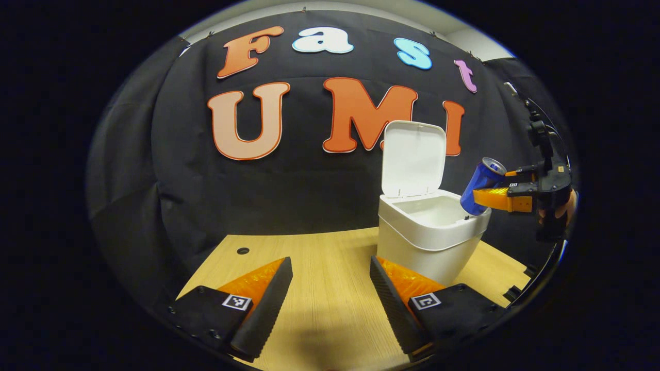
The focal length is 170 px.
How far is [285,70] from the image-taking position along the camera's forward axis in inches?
15.78

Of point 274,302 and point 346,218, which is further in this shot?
point 346,218

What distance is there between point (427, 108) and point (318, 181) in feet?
1.83

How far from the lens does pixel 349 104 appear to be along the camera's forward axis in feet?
1.58

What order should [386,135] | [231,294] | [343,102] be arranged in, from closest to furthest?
[231,294], [386,135], [343,102]

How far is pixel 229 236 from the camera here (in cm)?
59.1

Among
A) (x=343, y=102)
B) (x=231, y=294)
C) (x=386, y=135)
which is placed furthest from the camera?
(x=343, y=102)

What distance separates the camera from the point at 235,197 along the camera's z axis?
1.763 ft

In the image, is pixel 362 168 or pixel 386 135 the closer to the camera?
pixel 386 135

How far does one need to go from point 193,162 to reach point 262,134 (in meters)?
0.30

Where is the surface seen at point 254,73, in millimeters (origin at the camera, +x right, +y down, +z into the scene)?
(-252, -437, 384)

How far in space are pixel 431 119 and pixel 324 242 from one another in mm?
717

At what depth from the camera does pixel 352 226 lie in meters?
0.66

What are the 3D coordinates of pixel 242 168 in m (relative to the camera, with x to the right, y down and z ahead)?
(-0.296, -0.078, 0.506)

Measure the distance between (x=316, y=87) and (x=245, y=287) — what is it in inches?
22.69

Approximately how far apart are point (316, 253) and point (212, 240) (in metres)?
0.46

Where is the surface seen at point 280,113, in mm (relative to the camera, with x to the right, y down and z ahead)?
(-155, -268, 457)

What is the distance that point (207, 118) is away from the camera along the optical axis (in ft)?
1.37

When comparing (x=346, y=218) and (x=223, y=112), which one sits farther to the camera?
(x=346, y=218)

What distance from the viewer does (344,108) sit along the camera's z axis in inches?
19.12

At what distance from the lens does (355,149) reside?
1.791ft

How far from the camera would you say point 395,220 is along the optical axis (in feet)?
0.95

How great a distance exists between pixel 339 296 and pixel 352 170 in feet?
1.50
